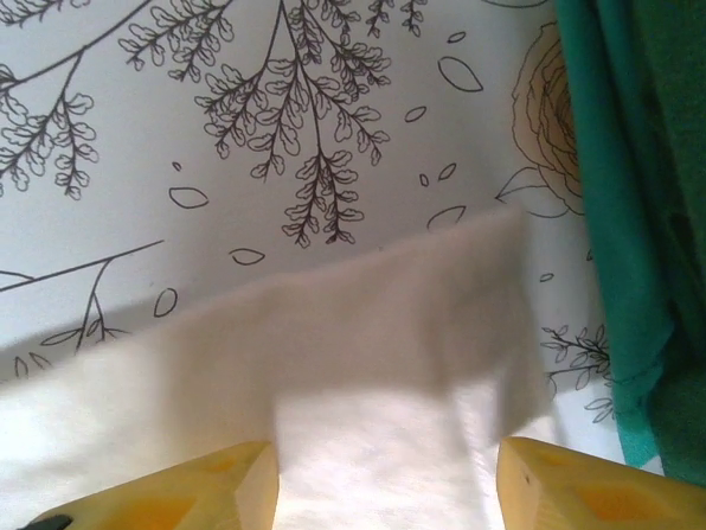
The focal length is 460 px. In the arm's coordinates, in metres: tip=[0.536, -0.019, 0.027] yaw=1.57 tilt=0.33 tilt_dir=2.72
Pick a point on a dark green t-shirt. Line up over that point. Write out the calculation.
Dark green t-shirt: pixel (675, 237)
Spot straight below the gripper: (382, 441)
Error right in the image ~ 0.053 m
Error up in the image ~ 0.043 m
Image right, in the arm's axes = (cos(yaw), sin(yaw)) = (cos(1.57), sin(1.57)) = (0.001, 1.000)
Image up, in the arm's axes = (-sin(yaw), cos(yaw)) = (-1.000, 0.001)
Move = error right * image right + error up * image up = 0.053 * (0.001, 1.000) + 0.043 * (-1.000, 0.001) = (-0.043, 0.053) m
Target = tip + move = (0.536, -0.019) + (-0.043, 0.053) = (0.493, 0.034) m
Distance to move = sqrt((-0.043)**2 + 0.053**2) = 0.068 m
Lined up already (within 0.02 m)? 0.068 >= 0.02, so no
